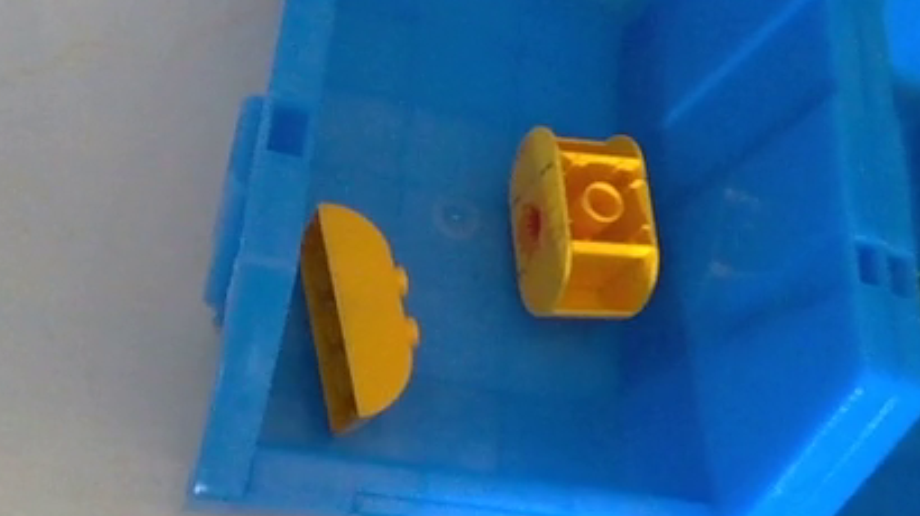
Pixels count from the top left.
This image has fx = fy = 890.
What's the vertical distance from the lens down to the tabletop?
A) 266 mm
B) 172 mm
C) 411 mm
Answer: A
